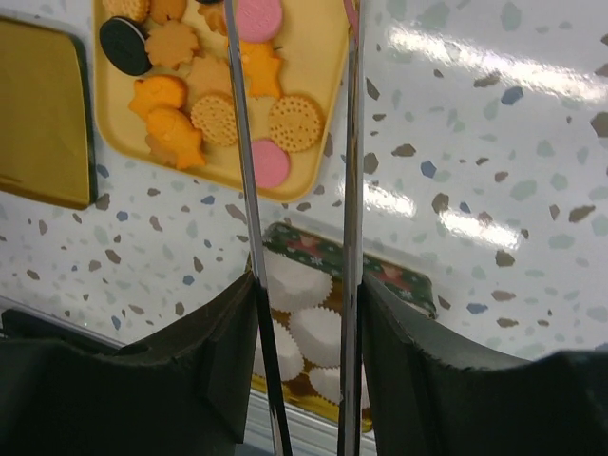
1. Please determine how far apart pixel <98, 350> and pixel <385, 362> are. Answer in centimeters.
51.4 cm
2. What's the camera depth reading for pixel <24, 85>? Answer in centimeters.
36.8 cm
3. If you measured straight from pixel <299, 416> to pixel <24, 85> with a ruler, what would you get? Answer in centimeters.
47.7 cm
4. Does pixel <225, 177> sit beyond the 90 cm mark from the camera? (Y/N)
N
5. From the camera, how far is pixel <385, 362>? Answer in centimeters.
9.2 cm
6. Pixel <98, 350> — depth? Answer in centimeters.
49.0 cm
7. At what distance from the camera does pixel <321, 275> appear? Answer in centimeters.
36.1 cm
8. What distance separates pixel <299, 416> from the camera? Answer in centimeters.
46.9 cm
